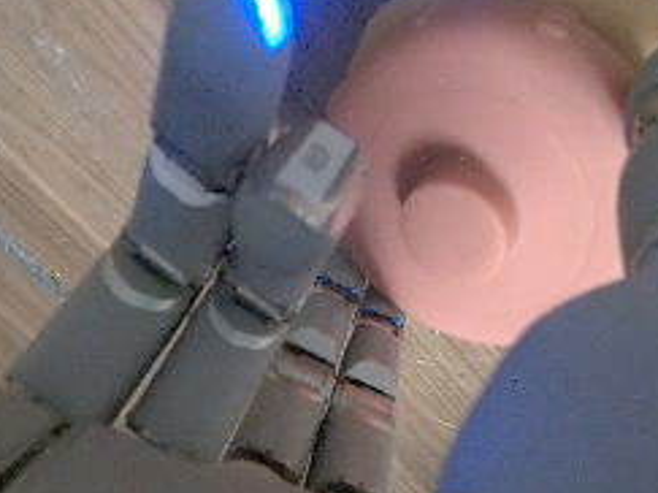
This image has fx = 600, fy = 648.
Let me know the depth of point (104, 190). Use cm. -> around 26.9 centimeters
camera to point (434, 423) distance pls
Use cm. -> around 28.5 centimeters
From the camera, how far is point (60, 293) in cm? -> around 35.6 centimeters
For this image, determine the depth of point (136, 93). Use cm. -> around 22.2 centimeters
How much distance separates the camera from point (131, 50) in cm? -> around 20.9 centimeters
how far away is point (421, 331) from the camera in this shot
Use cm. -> around 24.4 centimeters
